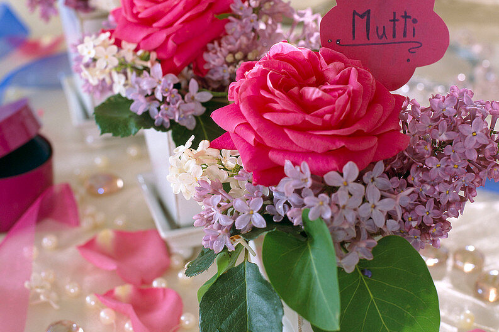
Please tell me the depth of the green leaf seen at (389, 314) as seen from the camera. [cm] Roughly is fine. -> ~44 cm.
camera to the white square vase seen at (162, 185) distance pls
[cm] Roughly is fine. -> ~59 cm.
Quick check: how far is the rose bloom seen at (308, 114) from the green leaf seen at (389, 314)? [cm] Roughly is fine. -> ~9 cm.
